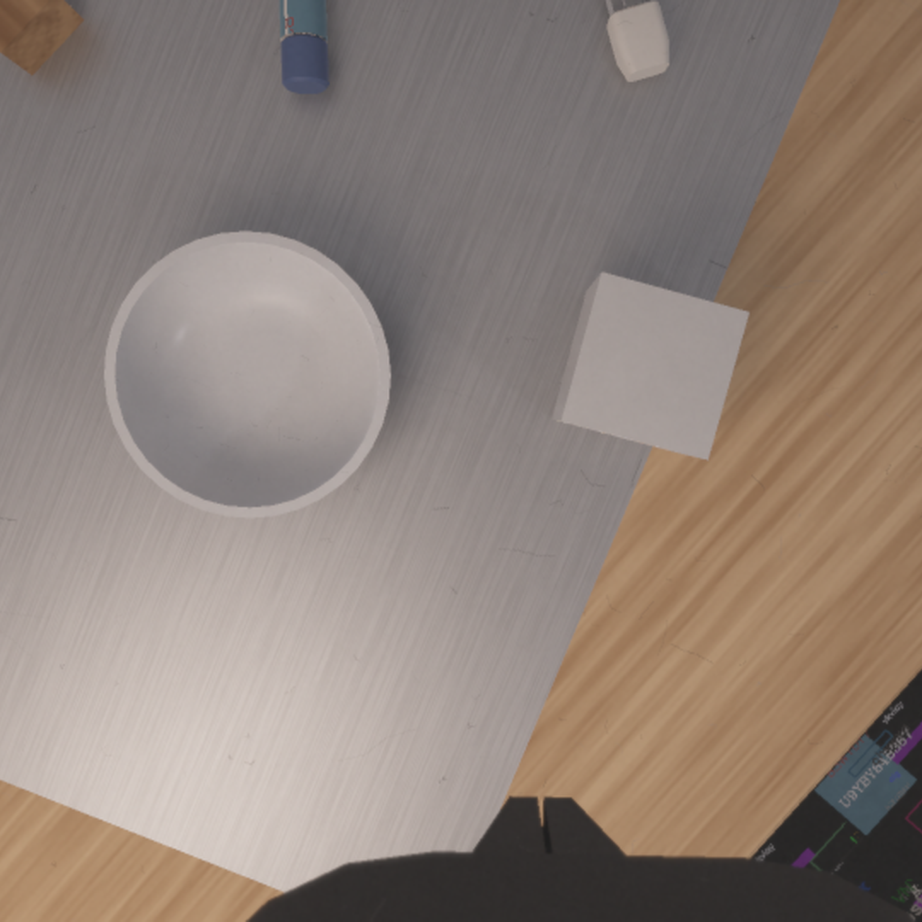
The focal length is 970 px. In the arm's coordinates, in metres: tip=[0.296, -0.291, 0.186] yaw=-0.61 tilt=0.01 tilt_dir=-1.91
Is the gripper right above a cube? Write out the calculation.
Cube: at (651, 366)
Going straight down, the gripper lands at: (513, 605)
Offset right in the picture ≈ 0.035 m
Offset up in the picture ≈ 0.073 m
Picture right, in the arm's axes = (cos(yaw), sin(yaw)) = (cos(-0.61), sin(-0.61)) = (0.820, -0.573)
Picture up, in the arm's axes = (-sin(yaw), cos(yaw)) = (0.573, 0.820)
Move = offset right × picture right + offset up × picture up = 0.035 × (0.820, -0.573) + 0.073 × (0.573, 0.820) = (0.071, 0.040) m
New position = tip + move = (0.296, -0.291) + (0.071, 0.040) = (0.367, -0.251) m
Distance to move = √(0.071² + 0.040²) = 0.081 m
Lined up (within 0.02 m)? 0.081 ≥ 0.02, so no
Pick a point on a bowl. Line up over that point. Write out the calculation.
Bowl: at (246, 374)
Going straight down, the gripper lands at: (513, 605)
Offset right in the picture ≈ -0.082 m
Offset up in the picture ≈ 0.071 m
Picture right, in the arm's axes = (cos(yaw), sin(yaw)) = (cos(-0.61), sin(-0.61)) = (0.820, -0.573)
Picture up, in the arm's axes = (-sin(yaw), cos(yaw)) = (0.573, 0.820)
Move = offset right × picture right + offset up × picture up = -0.082 × (0.820, -0.573) + 0.071 × (0.573, 0.820) = (-0.027, 0.105) m
New position = tip + move = (0.296, -0.291) + (-0.027, 0.105) = (0.269, -0.186) m
Distance to move = √((-0.027)² + 0.105²) = 0.108 m
Already lined up (within 0.02 m)? 0.108 ≥ 0.02, so no
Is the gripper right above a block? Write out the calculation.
Block: at (21, 26)
Going straight down, the gripper lands at: (513, 605)
Offset right in the picture ≈ -0.143 m
Offset up in the picture ≈ 0.167 m
Picture right, in the arm's axes = (cos(yaw), sin(yaw)) = (cos(-0.61), sin(-0.61)) = (0.820, -0.573)
Picture up, in the arm's axes = (-sin(yaw), cos(yaw)) = (0.573, 0.820)
Move = offset right × picture right + offset up × picture up = -0.143 × (0.820, -0.573) + 0.167 × (0.573, 0.820) = (-0.022, 0.219) m
New position = tip + move = (0.296, -0.291) + (-0.022, 0.219) = (0.274, -0.072) m
Distance to move = √((-0.022)² + 0.219²) = 0.220 m
Lined up (within 0.02 m)? 0.220 ≥ 0.02, so no
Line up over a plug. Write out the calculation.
Plug: at (637, 38)
Going straight down, the gripper lands at: (513, 605)
Offset right in the picture ≈ 0.033 m
Offset up in the picture ≈ 0.171 m
Picture right, in the arm's axes = (cos(yaw), sin(yaw)) = (cos(-0.61), sin(-0.61)) = (0.820, -0.573)
Picture up, in the arm's axes = (-sin(yaw), cos(yaw)) = (0.573, 0.820)
Move = offset right × picture right + offset up × picture up = 0.033 × (0.820, -0.573) + 0.171 × (0.573, 0.820) = (0.125, 0.121) m
New position = tip + move = (0.296, -0.291) + (0.125, 0.121) = (0.421, -0.170) m
Distance to move = √(0.125² + 0.121²) = 0.174 m
Already lined up (within 0.02 m)? 0.174 ≥ 0.02, so no
